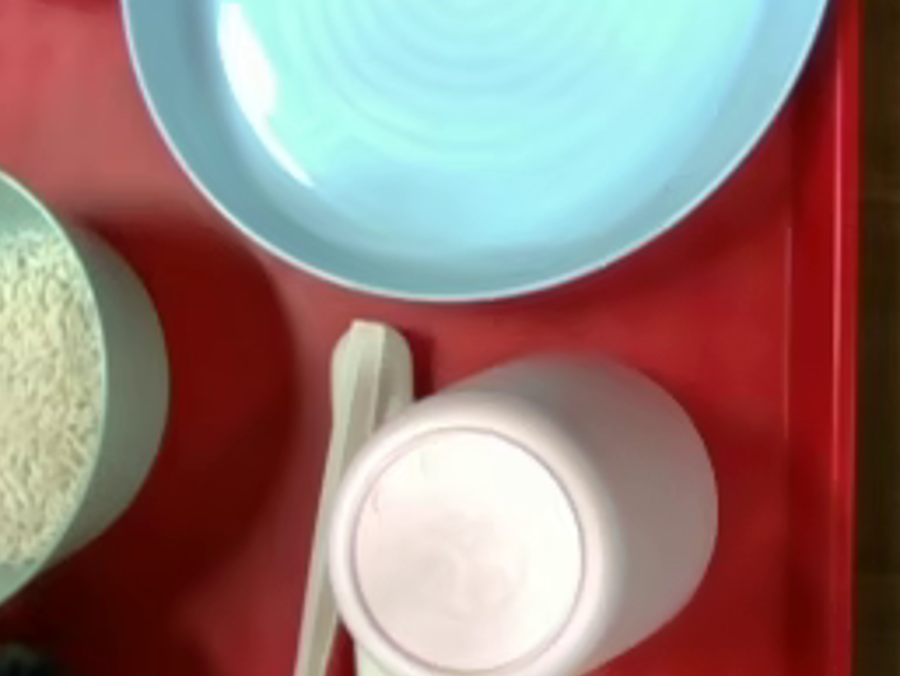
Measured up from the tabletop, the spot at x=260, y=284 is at 0.00 m.
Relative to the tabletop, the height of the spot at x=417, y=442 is 0.09 m.
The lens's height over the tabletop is 0.28 m.
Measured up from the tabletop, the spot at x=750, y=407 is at 0.00 m.
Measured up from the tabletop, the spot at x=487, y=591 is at 0.09 m.
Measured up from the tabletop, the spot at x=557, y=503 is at 0.09 m.
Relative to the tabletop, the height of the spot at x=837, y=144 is 0.02 m.
